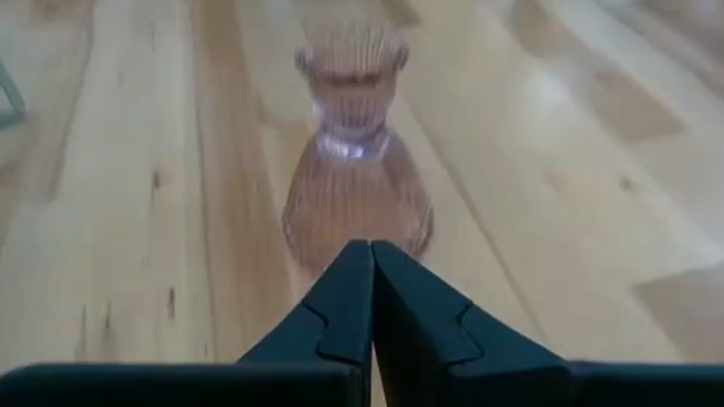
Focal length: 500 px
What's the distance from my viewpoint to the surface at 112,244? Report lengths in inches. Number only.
9.1
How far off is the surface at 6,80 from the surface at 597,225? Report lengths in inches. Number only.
13.5
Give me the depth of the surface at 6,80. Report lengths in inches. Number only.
11.3
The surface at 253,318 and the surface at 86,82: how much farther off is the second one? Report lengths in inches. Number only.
4.9
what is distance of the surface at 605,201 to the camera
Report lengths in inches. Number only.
9.7
